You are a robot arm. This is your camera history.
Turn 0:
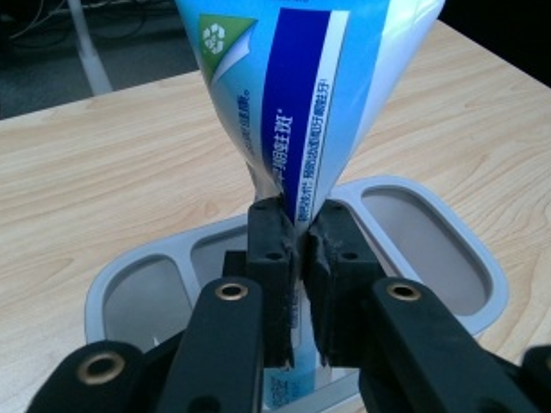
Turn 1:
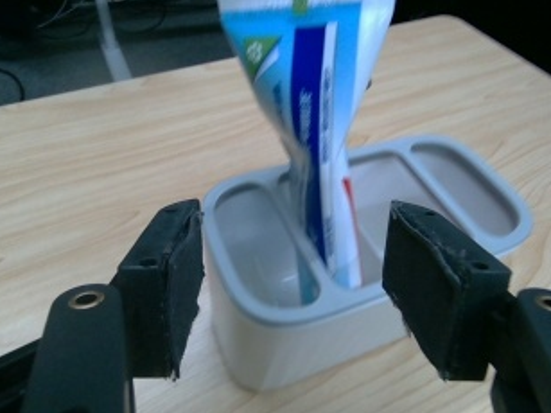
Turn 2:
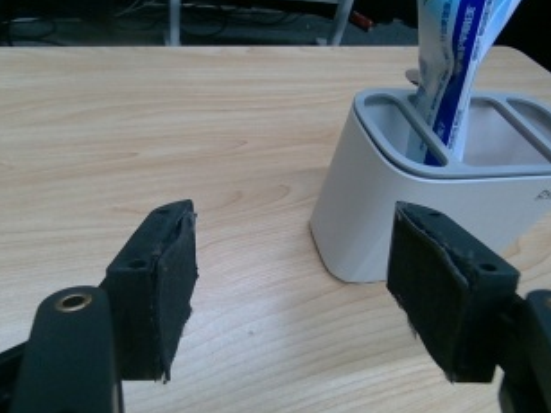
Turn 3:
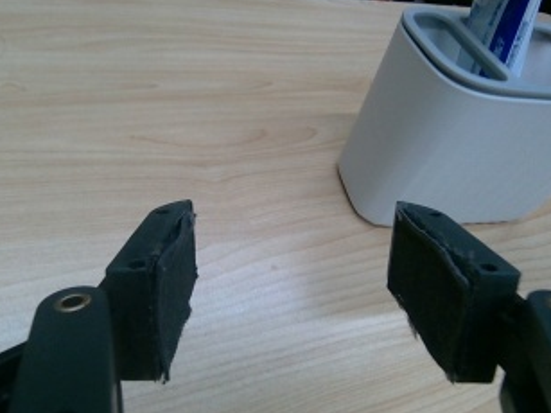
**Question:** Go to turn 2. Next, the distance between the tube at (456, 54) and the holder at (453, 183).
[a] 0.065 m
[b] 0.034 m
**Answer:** a

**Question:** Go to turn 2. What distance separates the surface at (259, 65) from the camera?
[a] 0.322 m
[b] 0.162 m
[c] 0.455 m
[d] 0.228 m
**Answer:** c

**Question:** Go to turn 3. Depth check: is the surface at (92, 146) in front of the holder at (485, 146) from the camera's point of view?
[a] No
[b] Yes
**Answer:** a

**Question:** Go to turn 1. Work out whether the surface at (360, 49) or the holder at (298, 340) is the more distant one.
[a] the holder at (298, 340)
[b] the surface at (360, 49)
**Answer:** a

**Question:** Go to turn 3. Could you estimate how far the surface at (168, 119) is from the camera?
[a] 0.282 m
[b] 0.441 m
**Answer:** a

